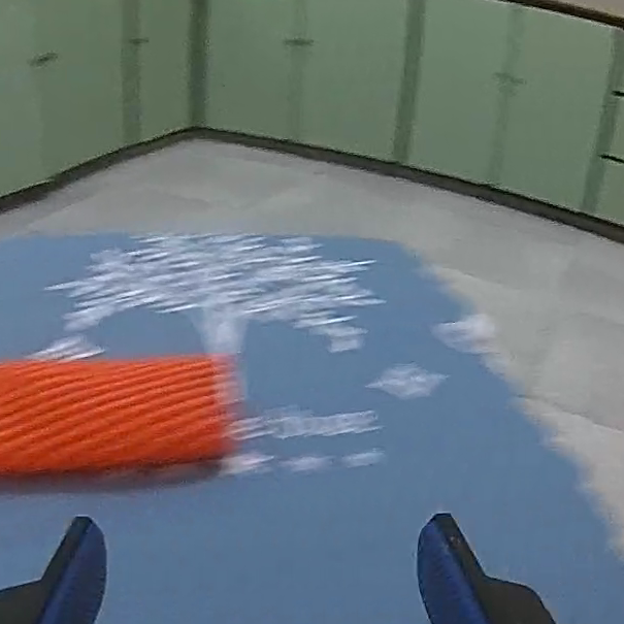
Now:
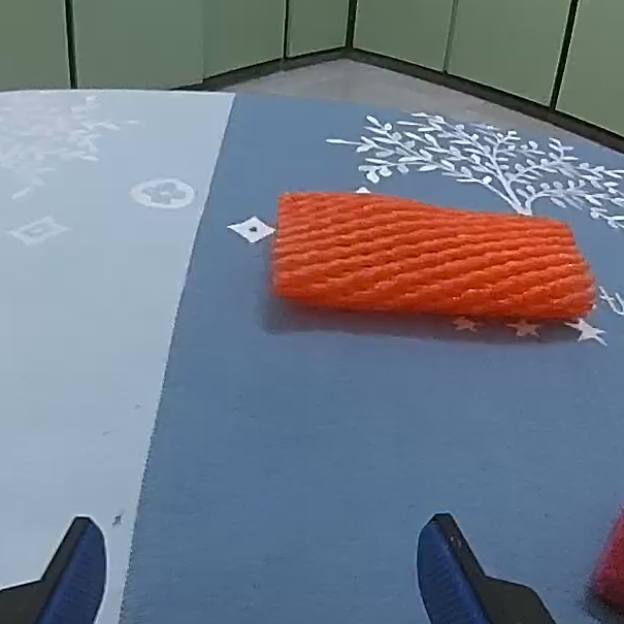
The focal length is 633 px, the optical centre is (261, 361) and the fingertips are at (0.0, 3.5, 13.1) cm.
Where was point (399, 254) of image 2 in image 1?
[51, 417]
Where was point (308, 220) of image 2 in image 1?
out of view
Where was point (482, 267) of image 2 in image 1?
[124, 420]
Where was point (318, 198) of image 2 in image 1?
out of view
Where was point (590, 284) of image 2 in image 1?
[234, 421]
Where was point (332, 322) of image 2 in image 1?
out of view
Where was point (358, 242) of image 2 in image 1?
[18, 411]
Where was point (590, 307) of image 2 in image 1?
[239, 440]
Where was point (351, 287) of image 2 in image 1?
[6, 454]
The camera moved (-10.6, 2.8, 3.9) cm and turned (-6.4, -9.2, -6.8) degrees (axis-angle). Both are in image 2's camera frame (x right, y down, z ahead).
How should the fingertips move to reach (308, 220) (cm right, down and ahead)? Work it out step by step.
Same point in image 1: out of view, so can't triangulate
Estimated depth ≈ 25.0 cm
Right of the camera = (x - centre x) · depth / focal length = (308 - 261) · 25.0 / 633 = 1.9 cm
Down from the camera = (y - centre y) · depth / focal length = (220 - 361) · 25.0 / 633 = -5.6 cm
Offset = (right, down, depth) - fingertips = (1.9, -5.6, 25.0) - (0.0, 3.5, 13.1) = (1.9, -9.1, 11.9) cm
Between the fingers? no
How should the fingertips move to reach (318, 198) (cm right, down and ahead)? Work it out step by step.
Same point in image 1: out of view, so can't triangulate
Estimated depth ≈ 26.3 cm
Right of the camera ≈ 2.4 cm
Down from the camera ≈ -7.0 cm
Offset = (right, down, depth) - fingertips = (2.4, -7.0, 26.3) - (0.0, 3.5, 13.1) = (2.4, -10.5, 13.2) cm
Between the fingers? no
